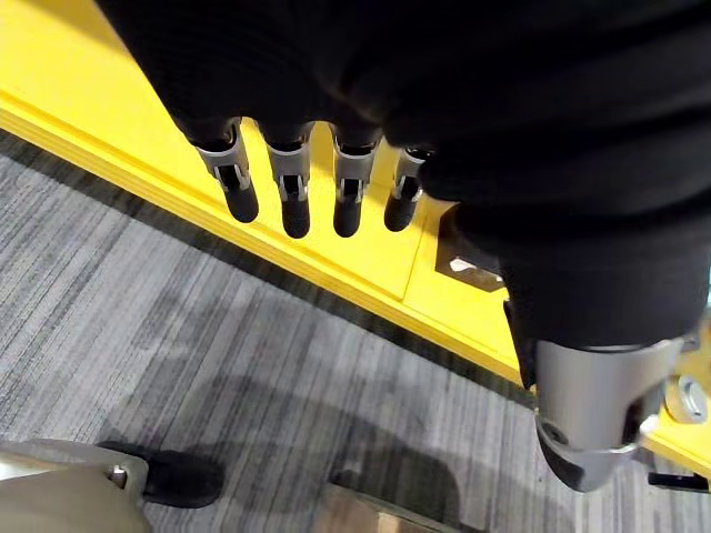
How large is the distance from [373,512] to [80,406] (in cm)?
44.0

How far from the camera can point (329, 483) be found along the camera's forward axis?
1.794ft

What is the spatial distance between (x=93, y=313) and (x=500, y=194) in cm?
62.0

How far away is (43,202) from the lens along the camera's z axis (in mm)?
519

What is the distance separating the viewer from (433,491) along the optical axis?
23.73 inches

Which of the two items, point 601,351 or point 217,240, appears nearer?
point 601,351

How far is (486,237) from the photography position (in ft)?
0.233

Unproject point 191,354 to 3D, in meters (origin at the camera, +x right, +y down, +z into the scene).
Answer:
(-0.271, 0.121, 0.532)

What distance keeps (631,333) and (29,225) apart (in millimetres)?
710

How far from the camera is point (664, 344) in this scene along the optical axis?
75mm

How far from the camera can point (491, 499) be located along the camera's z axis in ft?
2.112

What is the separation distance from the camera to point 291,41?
60mm

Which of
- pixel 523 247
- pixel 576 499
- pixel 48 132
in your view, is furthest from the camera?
pixel 576 499

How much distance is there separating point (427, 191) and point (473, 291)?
43.3cm

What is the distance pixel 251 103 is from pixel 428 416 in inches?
26.10

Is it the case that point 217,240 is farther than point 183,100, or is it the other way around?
point 217,240

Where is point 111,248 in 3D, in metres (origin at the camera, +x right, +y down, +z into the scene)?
(-0.400, -0.047, 0.537)

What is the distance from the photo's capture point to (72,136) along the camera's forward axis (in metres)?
0.329

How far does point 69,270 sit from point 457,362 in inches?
27.45

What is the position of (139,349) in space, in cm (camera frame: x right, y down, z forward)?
(-33.9, 10.8, 51.2)

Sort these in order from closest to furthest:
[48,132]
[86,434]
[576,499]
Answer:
[48,132] → [86,434] → [576,499]

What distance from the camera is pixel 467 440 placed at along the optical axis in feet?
2.178

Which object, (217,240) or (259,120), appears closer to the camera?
(259,120)
